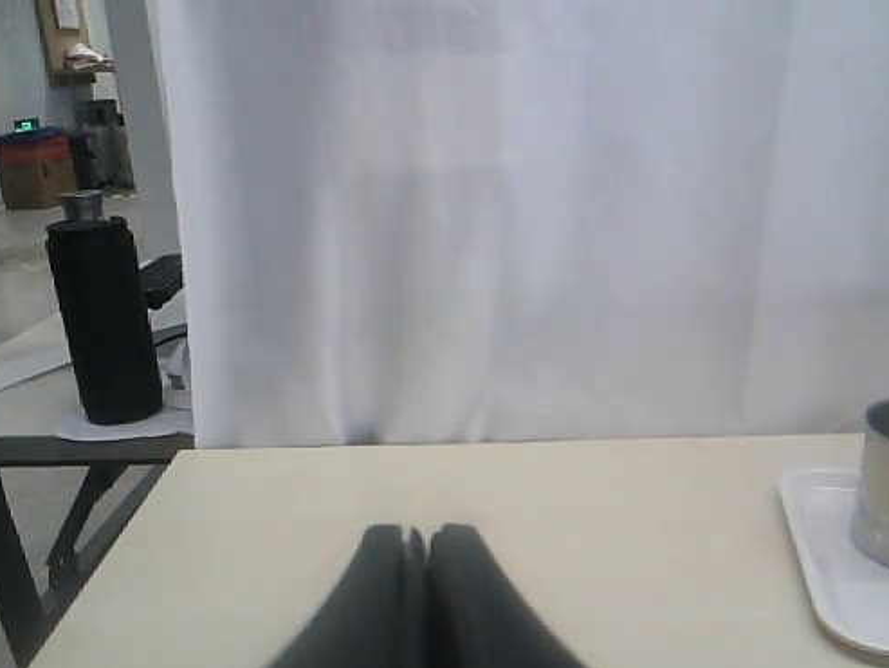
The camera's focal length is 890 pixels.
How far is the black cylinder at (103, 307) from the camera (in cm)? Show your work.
Real size ≈ 17.7 cm
Opposite edges: (85, 222), (128, 421)
Apparent size = √((128 − 85)² + (421 − 222)²) = 204 px
Distance = focal length × real size / apparent size = 890 × 17.7 / 204 = 77.2 cm
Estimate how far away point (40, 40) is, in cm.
439.3
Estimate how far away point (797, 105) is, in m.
0.60
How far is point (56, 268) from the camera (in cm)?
75.1
